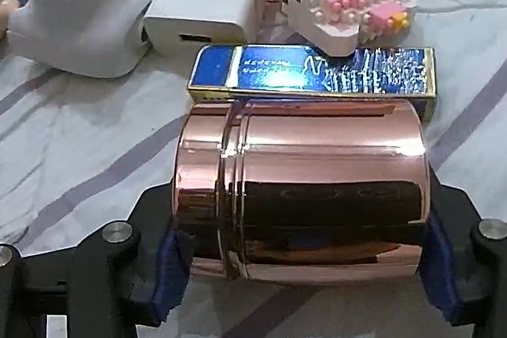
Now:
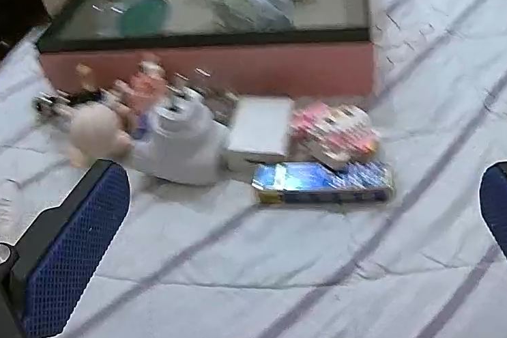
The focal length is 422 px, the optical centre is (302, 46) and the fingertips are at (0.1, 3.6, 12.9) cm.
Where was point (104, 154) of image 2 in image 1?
out of view
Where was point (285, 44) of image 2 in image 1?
out of view
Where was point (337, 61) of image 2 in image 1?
out of view
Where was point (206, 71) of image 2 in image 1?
out of view
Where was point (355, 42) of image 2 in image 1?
out of view
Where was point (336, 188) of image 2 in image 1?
[334, 92]
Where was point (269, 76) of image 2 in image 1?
out of view
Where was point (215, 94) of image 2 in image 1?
out of view
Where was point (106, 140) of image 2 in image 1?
out of view
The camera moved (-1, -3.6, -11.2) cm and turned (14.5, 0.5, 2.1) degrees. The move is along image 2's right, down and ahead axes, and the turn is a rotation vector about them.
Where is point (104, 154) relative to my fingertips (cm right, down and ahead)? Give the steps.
Same point in image 1: out of view, so can't triangulate
Depth by eye ≈ 26.0 cm
Right of the camera ≈ -13.5 cm
Down from the camera ≈ 7.4 cm
From the fingertips = (right, down, depth) − fingertips = (-13.5, 7.4, 26.0) − (0.1, 3.6, 12.9) = (-13.6, 3.8, 13.1) cm
Would the fingertips close on that exact spot? no
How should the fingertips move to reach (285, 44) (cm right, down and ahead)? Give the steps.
Same point in image 1: out of view, so can't triangulate
Depth by eye ≈ 28.2 cm
Right of the camera = (x − centre x) × depth / focal length = (285 − 302) × 28.2 / 422 = -1.1 cm
Down from the camera = (y − centre y) × depth / focal length = (44 − 46) × 28.2 / 422 = -0.1 cm
From the fingertips = (right, down, depth) − fingertips = (-1.1, -0.1, 28.2) − (0.1, 3.6, 12.9) = (-1.2, -3.7, 15.3) cm
Would the fingertips close on that exact spot? no
